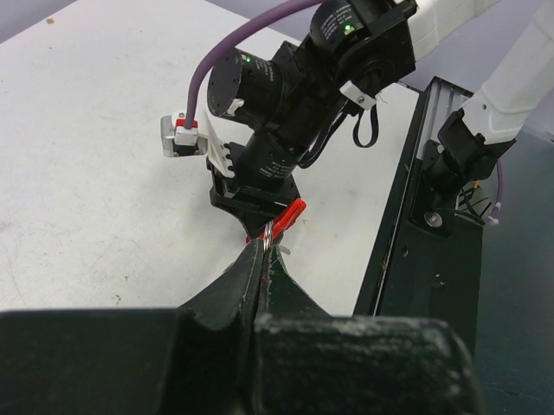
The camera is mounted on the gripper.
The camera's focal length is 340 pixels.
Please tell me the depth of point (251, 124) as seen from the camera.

approx. 29.8cm

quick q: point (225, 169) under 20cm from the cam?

no

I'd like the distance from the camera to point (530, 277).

approx. 51.9cm

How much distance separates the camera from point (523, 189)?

approx. 61.8cm

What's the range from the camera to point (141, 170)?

approx. 49.0cm

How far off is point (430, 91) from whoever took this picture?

approx. 73.2cm

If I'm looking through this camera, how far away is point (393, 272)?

approx. 48.0cm

